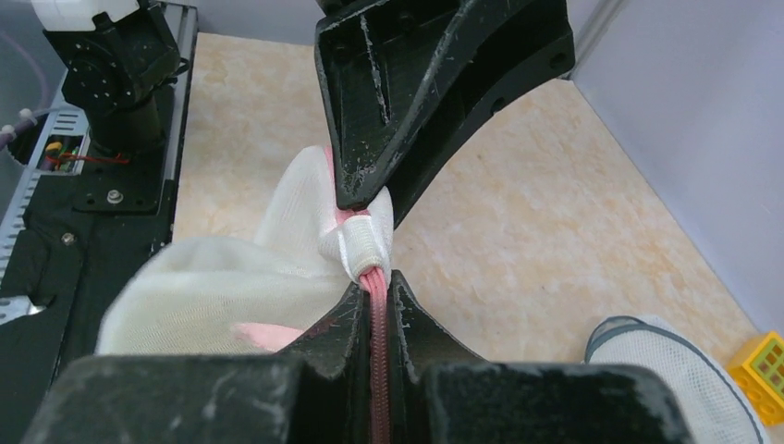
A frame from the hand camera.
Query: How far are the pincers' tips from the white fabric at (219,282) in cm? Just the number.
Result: 7.6
